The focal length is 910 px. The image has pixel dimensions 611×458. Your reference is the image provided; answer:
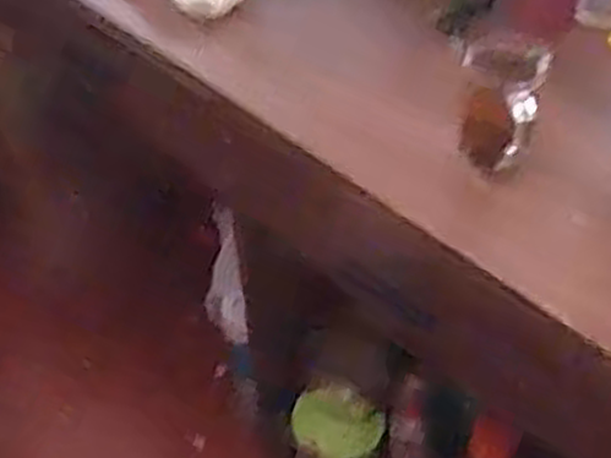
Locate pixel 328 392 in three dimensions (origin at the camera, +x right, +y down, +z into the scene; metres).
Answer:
(0.035, 0.258, 1.474)

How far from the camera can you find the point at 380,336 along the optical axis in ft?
4.681

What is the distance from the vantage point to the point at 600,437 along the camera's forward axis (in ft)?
4.087

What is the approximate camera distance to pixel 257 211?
1583 millimetres

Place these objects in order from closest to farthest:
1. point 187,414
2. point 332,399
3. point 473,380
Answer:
point 473,380 → point 332,399 → point 187,414

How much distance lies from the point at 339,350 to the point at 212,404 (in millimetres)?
421

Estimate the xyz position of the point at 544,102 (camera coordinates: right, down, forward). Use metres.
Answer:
(0.265, -0.142, 1.030)

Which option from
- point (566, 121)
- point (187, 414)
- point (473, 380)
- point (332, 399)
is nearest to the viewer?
point (566, 121)

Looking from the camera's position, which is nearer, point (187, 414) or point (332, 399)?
point (332, 399)

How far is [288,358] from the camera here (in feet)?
5.076

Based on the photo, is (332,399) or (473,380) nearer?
(473,380)

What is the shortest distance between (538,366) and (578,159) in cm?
37.8

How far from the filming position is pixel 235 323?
139.6cm

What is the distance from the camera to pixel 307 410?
149.4cm

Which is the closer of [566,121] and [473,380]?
[566,121]

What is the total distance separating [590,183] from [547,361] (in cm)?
35.9

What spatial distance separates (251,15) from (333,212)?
1.456 feet

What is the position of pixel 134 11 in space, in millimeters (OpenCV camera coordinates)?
(-217, -274, 1130)

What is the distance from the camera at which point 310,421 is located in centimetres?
148.6

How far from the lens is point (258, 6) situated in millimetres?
1127

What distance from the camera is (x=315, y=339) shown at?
1508 mm

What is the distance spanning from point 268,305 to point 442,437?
40.0 cm

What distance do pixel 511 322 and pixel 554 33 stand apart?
1.412ft
